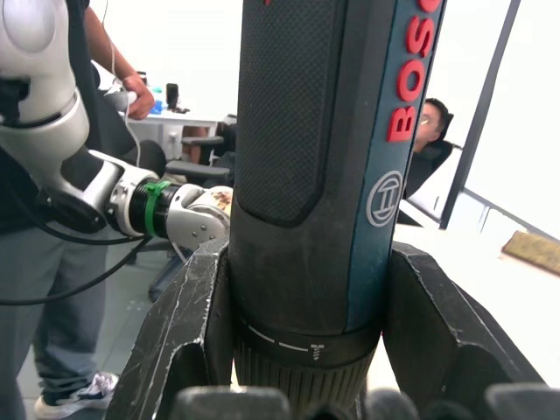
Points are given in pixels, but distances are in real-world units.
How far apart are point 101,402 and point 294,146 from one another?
1.185 meters

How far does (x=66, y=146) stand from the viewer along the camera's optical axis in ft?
0.979

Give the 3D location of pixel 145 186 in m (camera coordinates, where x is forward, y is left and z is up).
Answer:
(0.343, 0.136, 0.021)

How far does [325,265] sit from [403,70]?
0.124ft

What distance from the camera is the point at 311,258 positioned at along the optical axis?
0.219ft

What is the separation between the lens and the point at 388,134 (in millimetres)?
62

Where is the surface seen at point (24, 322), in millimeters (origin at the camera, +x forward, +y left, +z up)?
(633, 479, -213)

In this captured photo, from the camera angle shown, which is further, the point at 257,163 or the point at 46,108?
the point at 46,108

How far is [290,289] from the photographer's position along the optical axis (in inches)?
2.75

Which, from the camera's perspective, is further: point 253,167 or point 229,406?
point 253,167

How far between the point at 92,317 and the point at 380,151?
3.346ft

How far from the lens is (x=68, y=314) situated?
852 millimetres

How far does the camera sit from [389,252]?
0.076m

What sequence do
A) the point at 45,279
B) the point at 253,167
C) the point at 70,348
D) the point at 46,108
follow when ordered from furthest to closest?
the point at 70,348
the point at 45,279
the point at 46,108
the point at 253,167

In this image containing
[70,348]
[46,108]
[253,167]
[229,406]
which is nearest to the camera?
[229,406]

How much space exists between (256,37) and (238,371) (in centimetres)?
8.1

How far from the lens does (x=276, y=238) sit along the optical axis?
0.067 meters

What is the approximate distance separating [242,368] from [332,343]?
2.8 centimetres

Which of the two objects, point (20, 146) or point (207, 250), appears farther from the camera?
point (20, 146)

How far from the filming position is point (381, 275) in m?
0.075

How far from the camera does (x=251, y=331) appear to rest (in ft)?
0.258

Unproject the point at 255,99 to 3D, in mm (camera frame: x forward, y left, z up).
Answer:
(64, 5, 20)

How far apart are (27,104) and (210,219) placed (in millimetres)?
166
